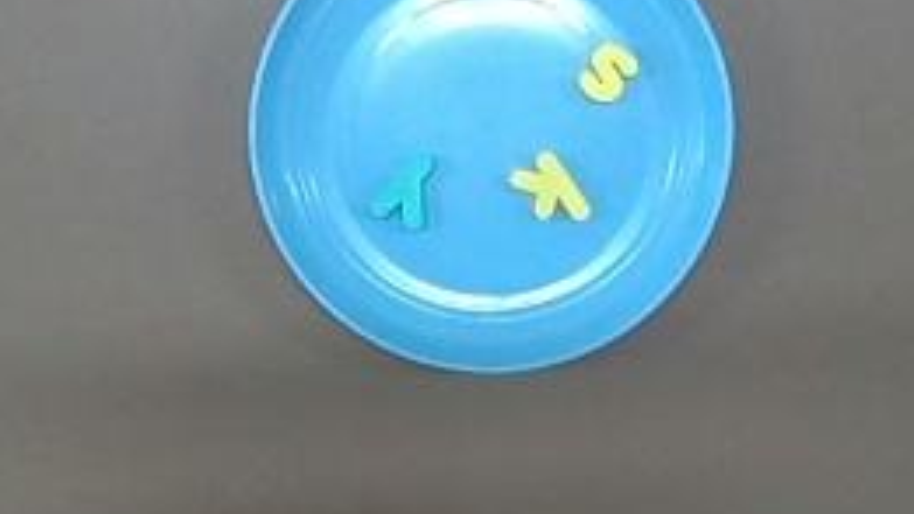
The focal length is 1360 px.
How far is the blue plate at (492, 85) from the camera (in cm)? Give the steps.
Physical size ≈ 19.6 cm
Edges: (250, 131), (730, 131)
Size in the image = 730 − 250 = 480 px
Depth = focal length × physical size / size in the image = 1360 × 19.6 / 480 = 55.5 cm
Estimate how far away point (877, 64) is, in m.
0.574
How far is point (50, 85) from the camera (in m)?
0.575
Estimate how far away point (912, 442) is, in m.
0.594
